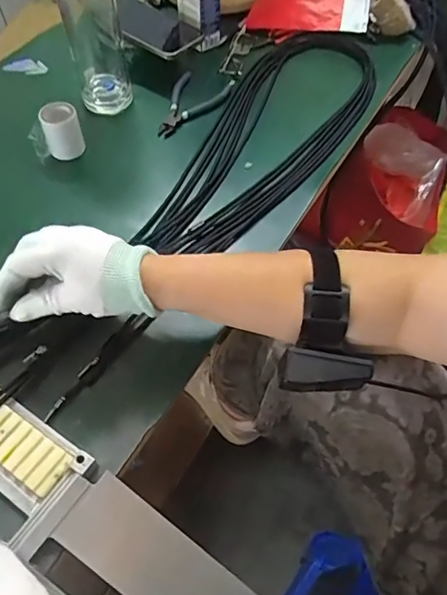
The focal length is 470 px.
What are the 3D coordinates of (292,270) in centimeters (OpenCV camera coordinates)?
(5.5, -2.2, 37.7)

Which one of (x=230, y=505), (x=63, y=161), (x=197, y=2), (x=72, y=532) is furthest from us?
(x=230, y=505)

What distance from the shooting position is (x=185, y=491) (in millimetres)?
997

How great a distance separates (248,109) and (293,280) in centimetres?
37.6

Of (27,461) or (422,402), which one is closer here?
(27,461)

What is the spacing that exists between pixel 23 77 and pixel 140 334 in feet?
1.55

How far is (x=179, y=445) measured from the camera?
1008 mm

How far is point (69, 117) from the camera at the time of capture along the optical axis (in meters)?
0.54

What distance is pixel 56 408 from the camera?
394mm

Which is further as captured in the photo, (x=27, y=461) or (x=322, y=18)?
(x=322, y=18)

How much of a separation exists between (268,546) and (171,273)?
82.3 centimetres

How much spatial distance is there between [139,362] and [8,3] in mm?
1670

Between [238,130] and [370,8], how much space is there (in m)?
0.29

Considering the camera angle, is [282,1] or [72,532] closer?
[72,532]

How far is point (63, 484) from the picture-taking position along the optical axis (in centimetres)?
35.2

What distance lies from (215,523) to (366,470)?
66.6 cm

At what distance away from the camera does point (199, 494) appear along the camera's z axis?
1.00m

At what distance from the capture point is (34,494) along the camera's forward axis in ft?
1.16

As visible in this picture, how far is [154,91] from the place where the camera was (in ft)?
2.10

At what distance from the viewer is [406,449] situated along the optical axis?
0.41 metres

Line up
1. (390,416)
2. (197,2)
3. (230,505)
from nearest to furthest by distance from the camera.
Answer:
(390,416)
(197,2)
(230,505)

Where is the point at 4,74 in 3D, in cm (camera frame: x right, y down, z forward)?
(-30.6, -31.3, 66.6)

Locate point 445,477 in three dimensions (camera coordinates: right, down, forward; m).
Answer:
(0.191, 0.155, 0.405)
